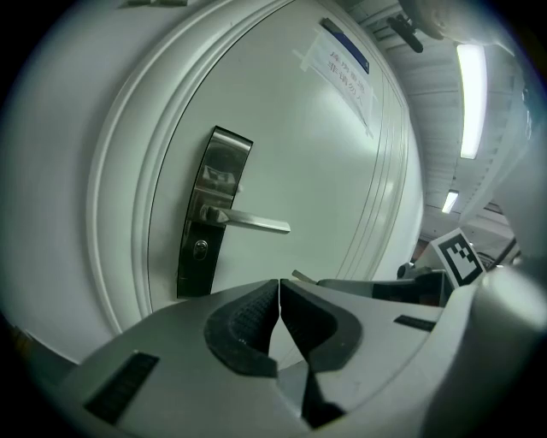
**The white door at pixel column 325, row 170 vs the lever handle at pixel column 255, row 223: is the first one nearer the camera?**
no

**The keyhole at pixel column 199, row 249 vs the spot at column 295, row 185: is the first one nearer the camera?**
yes

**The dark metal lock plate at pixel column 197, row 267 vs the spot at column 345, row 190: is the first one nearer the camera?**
yes

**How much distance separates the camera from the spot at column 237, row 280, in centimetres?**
26.0

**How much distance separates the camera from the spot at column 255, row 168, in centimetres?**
22.4

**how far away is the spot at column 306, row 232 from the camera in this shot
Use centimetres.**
31.9

